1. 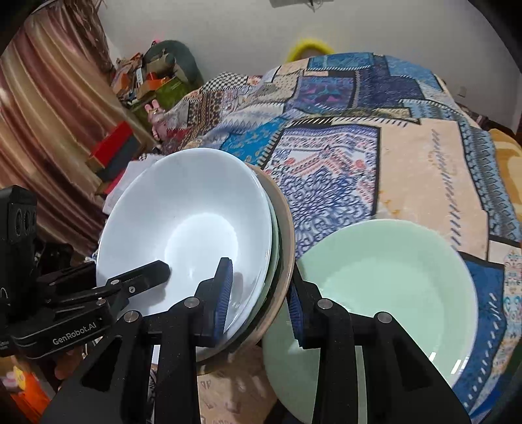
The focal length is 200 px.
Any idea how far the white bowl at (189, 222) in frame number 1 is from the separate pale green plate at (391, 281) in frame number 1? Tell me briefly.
Estimated: 185 millimetres.
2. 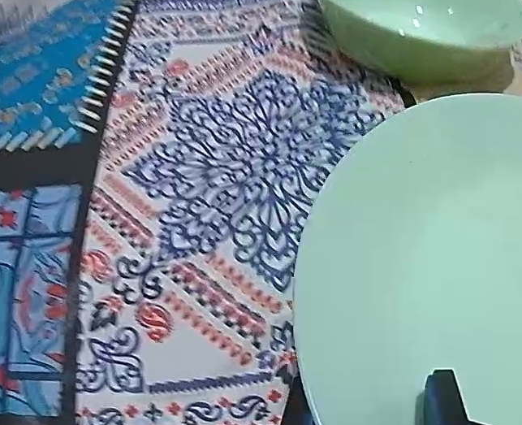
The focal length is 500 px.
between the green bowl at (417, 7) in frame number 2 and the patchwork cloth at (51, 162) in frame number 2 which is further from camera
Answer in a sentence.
It's the green bowl.
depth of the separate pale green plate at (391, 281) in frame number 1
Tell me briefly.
Maybe 140 millimetres.
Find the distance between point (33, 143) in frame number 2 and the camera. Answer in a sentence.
Its depth is about 260 millimetres.
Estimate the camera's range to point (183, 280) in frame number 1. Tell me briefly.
Looks like 147 millimetres.
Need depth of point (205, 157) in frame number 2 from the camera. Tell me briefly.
257 millimetres from the camera.
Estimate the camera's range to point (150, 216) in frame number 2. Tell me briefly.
233 millimetres from the camera.
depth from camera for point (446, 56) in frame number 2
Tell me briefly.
Somewhere near 246 millimetres.
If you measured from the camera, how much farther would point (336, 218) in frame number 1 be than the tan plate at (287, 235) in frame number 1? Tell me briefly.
101 millimetres farther.
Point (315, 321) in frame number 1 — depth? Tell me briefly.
Roughly 70 millimetres.
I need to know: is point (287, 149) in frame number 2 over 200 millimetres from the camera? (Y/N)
Y
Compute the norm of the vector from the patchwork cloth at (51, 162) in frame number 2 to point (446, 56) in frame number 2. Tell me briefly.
approx 218 millimetres
